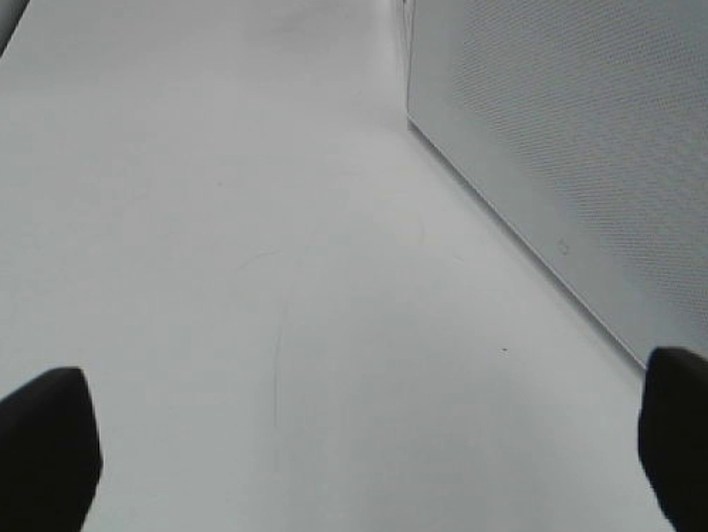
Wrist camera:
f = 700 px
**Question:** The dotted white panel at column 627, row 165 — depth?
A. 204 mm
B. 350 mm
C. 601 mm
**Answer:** B

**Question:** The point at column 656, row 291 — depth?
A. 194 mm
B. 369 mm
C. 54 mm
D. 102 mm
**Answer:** B

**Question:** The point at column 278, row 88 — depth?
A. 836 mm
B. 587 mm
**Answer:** B

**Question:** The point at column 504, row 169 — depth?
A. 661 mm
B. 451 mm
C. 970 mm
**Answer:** B

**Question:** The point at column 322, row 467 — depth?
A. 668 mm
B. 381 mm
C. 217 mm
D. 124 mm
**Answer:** B

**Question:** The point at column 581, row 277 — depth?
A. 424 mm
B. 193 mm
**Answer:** A

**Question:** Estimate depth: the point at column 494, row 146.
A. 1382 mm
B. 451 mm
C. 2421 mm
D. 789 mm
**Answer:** B

